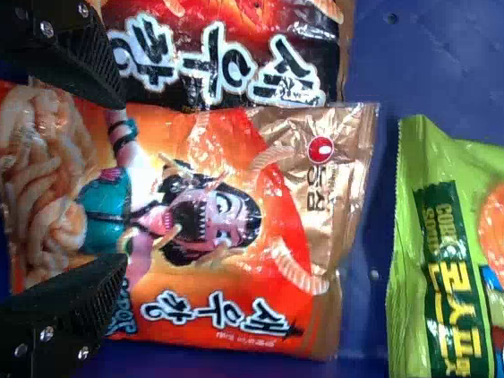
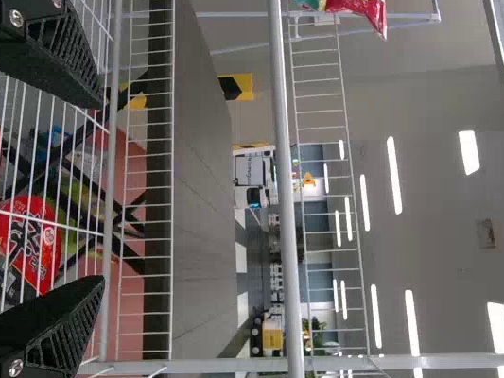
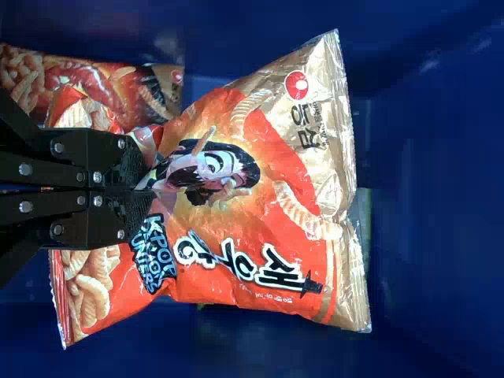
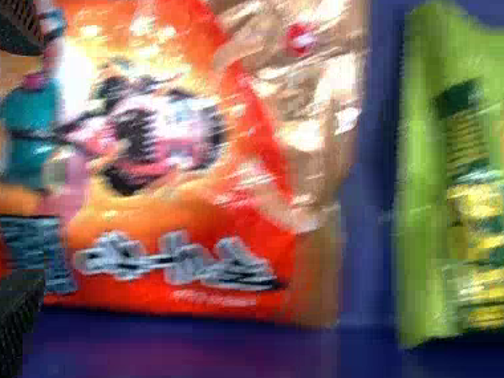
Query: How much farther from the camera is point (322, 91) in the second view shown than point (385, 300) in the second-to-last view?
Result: 153.0 cm
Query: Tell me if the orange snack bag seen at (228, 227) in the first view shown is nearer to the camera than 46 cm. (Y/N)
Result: Y
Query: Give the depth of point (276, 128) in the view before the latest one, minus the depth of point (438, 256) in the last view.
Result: -10.4 cm
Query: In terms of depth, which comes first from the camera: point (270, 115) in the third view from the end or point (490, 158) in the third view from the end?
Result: point (270, 115) in the third view from the end
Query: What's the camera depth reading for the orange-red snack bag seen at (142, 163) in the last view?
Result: 22.9 cm
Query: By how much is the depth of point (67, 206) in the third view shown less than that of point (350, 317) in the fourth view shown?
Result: 17.2 cm
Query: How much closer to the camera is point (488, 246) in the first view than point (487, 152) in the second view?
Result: 220.5 cm
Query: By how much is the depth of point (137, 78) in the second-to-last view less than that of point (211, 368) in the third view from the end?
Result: 26.3 cm
